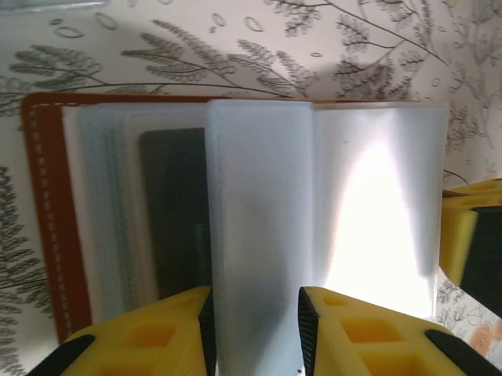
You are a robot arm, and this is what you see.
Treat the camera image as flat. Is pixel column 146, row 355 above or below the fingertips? below
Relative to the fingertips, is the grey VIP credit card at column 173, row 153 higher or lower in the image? higher
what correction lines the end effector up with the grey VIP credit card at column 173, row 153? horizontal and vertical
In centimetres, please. left 2.7 cm; up 4.0 cm
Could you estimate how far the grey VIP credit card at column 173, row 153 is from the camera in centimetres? about 9.7 cm
